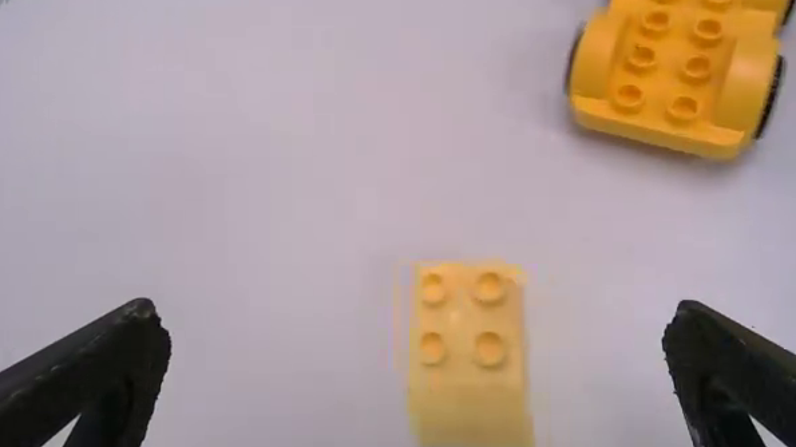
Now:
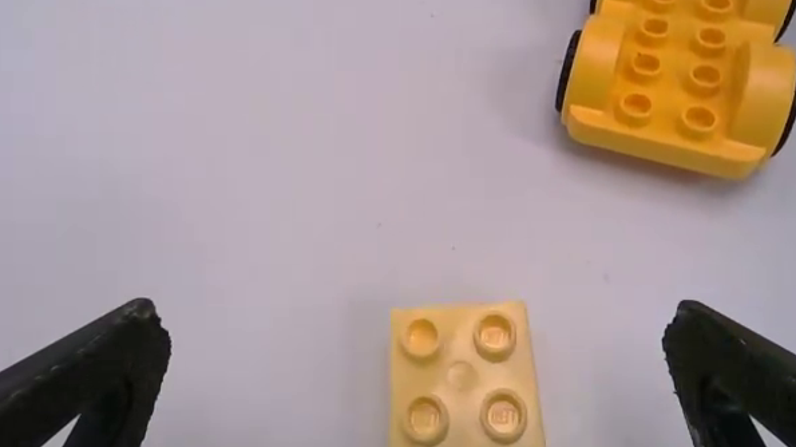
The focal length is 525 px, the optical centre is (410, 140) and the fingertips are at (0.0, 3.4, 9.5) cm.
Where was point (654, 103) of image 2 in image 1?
[646, 93]
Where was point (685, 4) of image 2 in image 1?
out of view
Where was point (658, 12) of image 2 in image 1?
[663, 4]
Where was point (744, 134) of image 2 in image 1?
[724, 120]
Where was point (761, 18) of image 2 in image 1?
[762, 6]
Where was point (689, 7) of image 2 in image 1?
out of view
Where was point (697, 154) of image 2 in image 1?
[683, 139]
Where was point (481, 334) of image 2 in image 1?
[479, 287]
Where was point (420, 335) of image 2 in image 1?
[432, 285]
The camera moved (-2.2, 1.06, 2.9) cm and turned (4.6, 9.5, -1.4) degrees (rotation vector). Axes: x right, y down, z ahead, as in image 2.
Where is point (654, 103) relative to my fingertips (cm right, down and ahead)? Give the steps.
Same point in image 1: (646, 93)
Lens distortion: small
With the camera's turn undone = (646, 93) rotated by (-4.6, -9.5, 1.4) degrees = (548, 141)
Shift in x = 548 - 654 = -106 px
Pixels from centre = 548 - 410 = 138 px
Depth = (focal length * move right - pixels from centre * move ahead) / shift = (525 * (-2.2) - 138 * 2.9) / (-106) = (-1155 - 400.2) / (-106) = -1555.2 / (-106) = 14.7 cm
Right of the camera = (x - centre x) * depth / focal length = (654 - 410) * 14.7 / 525 = 6.8 cm
Down from the camera = (y - centre y) * depth / focal length = (103 - 140) * 14.7 / 525 = -1.0 cm
From the fingertips = (right, down, depth) - fingertips = (6.8, -1.0, 14.7) - (0.0, 3.4, 9.5) = (6.8, -4.4, 5.2) cm
Between the fingers? no
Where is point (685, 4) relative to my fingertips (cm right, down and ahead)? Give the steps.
Same point in image 1: out of view, so can't triangulate
Depth by eye: about 16.7 cm
Right of the camera: about 8.9 cm
Down from the camera: about -4.4 cm
From the fingertips = (right, down, depth) - fingertips = (8.9, -4.4, 16.7) - (0.0, 3.4, 9.5) = (8.9, -7.8, 7.2) cm
Between the fingers? no
